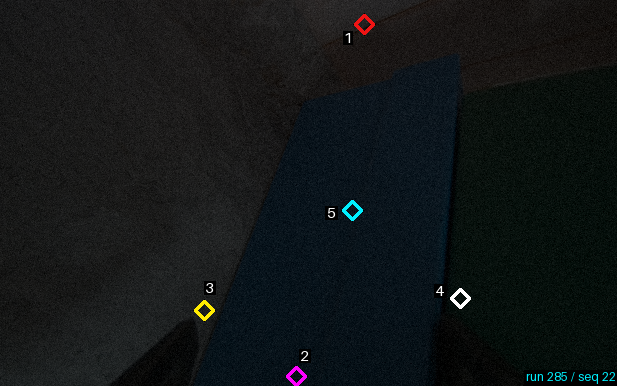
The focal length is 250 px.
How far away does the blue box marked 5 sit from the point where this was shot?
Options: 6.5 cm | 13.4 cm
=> 13.4 cm
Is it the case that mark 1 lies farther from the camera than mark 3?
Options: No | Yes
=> Yes
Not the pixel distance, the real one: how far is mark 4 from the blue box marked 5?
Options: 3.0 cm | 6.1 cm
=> 6.1 cm
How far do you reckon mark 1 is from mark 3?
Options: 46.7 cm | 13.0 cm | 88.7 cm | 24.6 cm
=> 24.6 cm
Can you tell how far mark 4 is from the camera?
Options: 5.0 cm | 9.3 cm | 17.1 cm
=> 9.3 cm
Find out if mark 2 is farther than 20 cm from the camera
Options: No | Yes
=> No
